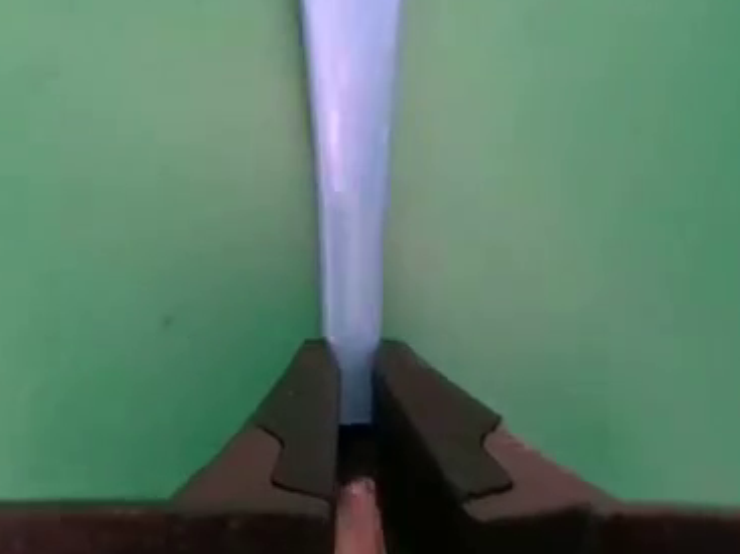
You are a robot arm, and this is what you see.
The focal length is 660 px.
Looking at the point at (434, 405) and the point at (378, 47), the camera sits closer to the point at (434, 405).
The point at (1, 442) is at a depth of 111 millimeters.
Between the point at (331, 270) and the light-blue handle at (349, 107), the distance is 29 millimeters.
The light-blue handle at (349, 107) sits 117 millimeters from the camera.
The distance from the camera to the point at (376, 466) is 90 millimeters.
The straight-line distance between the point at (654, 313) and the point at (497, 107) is 48 millimeters.
